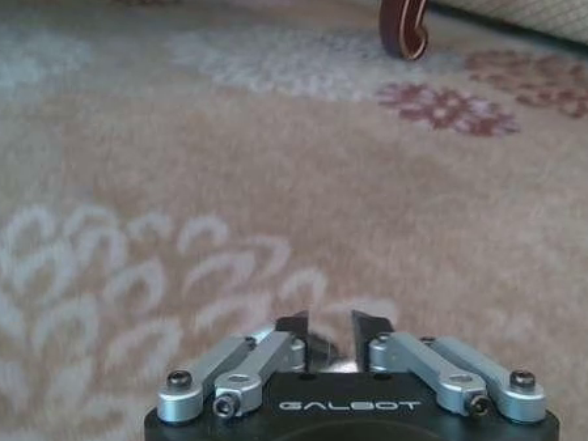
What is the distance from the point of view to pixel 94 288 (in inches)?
13.09

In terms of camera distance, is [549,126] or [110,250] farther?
[549,126]

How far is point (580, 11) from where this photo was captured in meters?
1.15

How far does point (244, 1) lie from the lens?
1298 mm

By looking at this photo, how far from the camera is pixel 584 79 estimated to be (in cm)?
101.3

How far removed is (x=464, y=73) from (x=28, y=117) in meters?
0.73

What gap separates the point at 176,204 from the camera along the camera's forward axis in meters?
0.43

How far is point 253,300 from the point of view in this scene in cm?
34.2

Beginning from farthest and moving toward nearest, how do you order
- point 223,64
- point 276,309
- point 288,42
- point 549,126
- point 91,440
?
1. point 288,42
2. point 223,64
3. point 549,126
4. point 276,309
5. point 91,440

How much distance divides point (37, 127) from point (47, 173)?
0.339ft

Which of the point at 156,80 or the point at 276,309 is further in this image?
the point at 156,80

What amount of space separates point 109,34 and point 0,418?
75.6 centimetres

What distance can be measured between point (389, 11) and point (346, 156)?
500 mm

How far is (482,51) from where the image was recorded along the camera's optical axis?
113.0 centimetres

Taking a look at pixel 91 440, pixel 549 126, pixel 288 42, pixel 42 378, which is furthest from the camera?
pixel 288 42

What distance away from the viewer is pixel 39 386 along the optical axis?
0.27 meters

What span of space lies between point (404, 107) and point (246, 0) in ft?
2.50

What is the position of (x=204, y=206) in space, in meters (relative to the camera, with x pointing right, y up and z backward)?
(-0.075, 0.012, -0.435)

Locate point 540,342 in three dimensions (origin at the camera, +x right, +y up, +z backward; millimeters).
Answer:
(165, -81, -337)

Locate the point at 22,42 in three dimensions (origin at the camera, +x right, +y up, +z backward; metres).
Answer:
(-0.407, 0.269, -0.771)

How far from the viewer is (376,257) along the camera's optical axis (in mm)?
399

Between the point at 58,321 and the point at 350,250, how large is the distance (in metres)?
0.21
